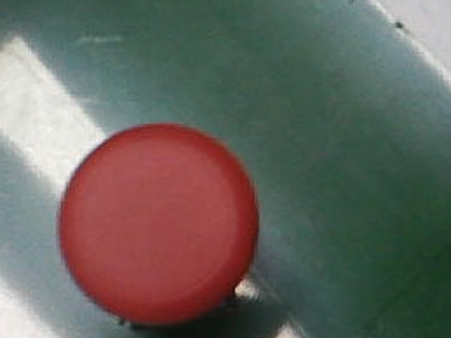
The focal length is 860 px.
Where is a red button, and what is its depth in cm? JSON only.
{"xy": [157, 213], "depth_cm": 15.0}
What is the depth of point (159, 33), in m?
0.23
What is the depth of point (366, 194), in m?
0.23
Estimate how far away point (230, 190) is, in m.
0.15
